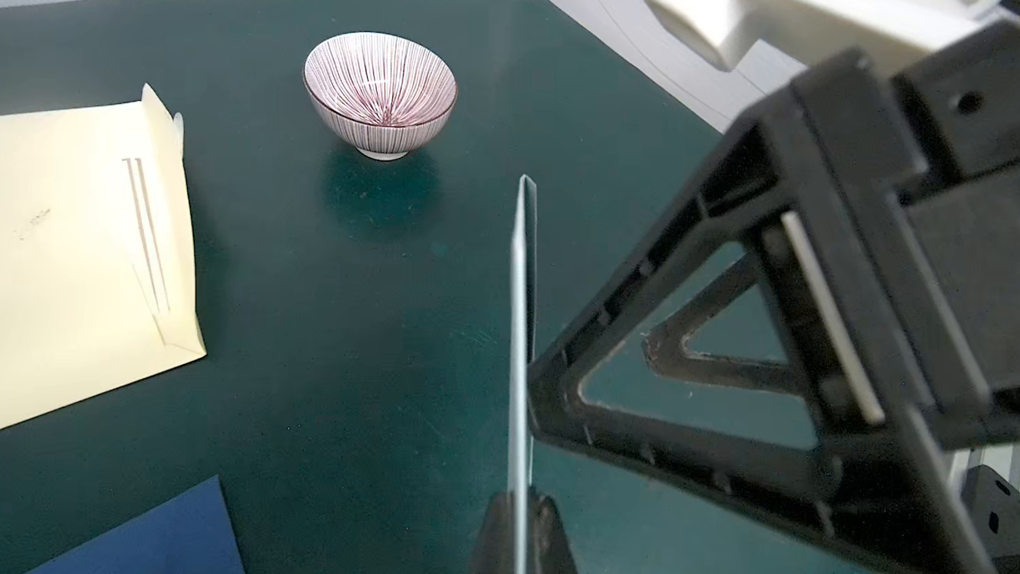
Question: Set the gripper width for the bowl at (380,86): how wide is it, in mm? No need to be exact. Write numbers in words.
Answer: one hundred fifteen millimetres

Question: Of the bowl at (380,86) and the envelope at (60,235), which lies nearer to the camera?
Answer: the envelope

